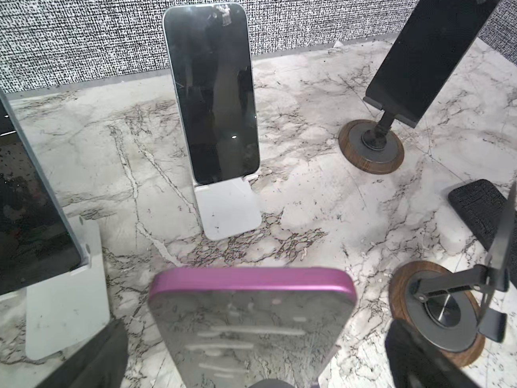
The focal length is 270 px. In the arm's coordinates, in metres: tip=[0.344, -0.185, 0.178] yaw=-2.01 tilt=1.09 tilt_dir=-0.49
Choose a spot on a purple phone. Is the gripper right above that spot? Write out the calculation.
Purple phone: pixel (251, 330)
Going straight down, the gripper lands at: (253, 331)
Error right in the picture ≈ 0.000 m
Error up in the picture ≈ 0.000 m
Picture right, in the arm's axes = (cos(yaw), sin(yaw)) = (cos(-2.01), sin(-2.01)) = (-0.425, -0.905)
Picture up, in the arm's axes = (-sin(yaw), cos(yaw)) = (0.905, -0.425)
Move = error right · picture right + error up · picture up = 0.000 · (-0.425, -0.905) + 0.000 · (0.905, -0.425) = (0.000, 0.000) m
Target = tip + move = (0.344, -0.185) + (0.000, 0.000) = (0.344, -0.185) m
Distance to move = √(0.000² + 0.000²) = 0.000 m
Lined up (within 0.02 m)? 0.000 < 0.02, so yes
